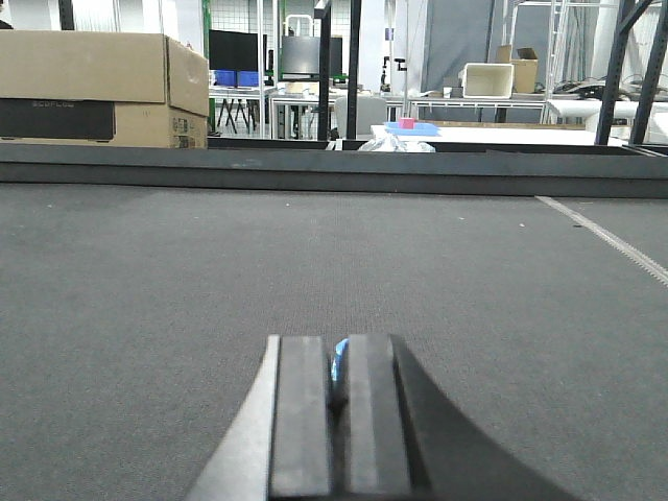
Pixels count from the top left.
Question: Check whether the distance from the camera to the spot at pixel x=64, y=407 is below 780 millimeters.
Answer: yes

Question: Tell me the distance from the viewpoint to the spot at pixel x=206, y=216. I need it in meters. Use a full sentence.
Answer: The spot at pixel x=206, y=216 is at a depth of 0.827 meters.

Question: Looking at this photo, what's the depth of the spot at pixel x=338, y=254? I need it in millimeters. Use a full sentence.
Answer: From where the picture was taken, the spot at pixel x=338, y=254 is about 669 millimeters away.

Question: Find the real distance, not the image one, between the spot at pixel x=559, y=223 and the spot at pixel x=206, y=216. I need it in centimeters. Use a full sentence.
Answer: Measured point to point, the spot at pixel x=559, y=223 and the spot at pixel x=206, y=216 are 56.4 centimeters apart.

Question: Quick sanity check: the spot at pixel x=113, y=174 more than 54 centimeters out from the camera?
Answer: yes

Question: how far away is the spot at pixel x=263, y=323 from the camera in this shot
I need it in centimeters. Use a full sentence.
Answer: From the viewpoint of this photo, the spot at pixel x=263, y=323 is 48.5 centimeters away.

